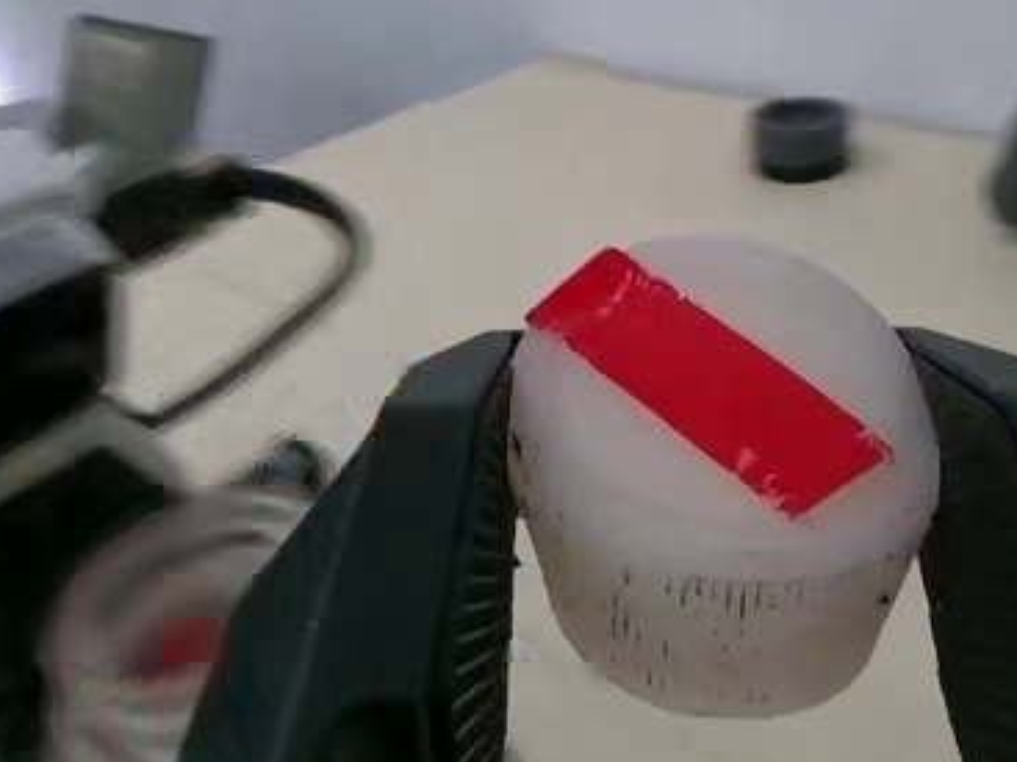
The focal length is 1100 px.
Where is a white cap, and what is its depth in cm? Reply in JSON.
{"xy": [719, 469], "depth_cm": 8.0}
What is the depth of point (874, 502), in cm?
8.0
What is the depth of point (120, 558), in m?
0.162
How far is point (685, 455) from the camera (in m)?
0.082
